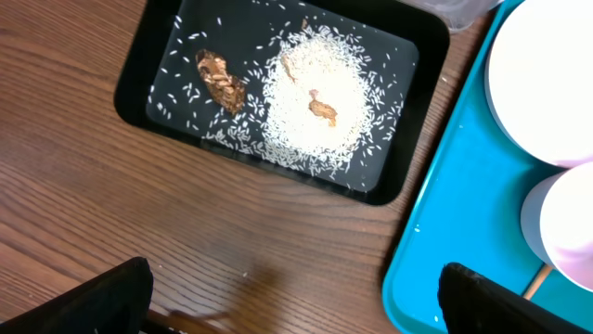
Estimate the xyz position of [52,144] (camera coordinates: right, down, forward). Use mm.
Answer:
(-242, -23, 297)

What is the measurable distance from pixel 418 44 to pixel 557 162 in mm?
185

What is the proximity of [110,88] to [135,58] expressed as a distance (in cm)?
5.9

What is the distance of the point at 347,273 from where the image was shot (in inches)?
12.30

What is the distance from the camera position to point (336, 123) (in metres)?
0.30

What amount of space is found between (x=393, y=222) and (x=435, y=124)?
0.364ft

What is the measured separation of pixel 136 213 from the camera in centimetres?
30.1

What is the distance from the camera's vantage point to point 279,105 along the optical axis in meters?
0.30

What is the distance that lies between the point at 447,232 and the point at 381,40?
8.30 inches

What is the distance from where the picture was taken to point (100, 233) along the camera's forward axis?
300 millimetres

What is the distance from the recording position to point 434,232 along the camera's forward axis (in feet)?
1.03

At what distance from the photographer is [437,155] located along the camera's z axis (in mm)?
301

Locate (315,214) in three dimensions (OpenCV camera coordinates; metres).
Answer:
(0.019, 0.049, 0.309)

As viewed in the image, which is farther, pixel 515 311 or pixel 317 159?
pixel 317 159

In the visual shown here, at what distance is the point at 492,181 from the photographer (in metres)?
0.32

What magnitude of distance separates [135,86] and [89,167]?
9.7 centimetres

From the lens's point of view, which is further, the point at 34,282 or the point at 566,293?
the point at 566,293

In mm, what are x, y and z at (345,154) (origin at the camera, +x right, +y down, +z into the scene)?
(50, -13, 307)

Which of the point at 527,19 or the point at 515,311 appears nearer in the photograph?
the point at 515,311

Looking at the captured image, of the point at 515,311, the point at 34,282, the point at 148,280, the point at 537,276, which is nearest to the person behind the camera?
the point at 515,311

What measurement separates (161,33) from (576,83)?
42.9 centimetres

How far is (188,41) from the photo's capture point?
29.9 cm

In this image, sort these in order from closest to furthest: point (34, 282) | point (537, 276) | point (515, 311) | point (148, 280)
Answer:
point (515, 311) → point (148, 280) → point (34, 282) → point (537, 276)
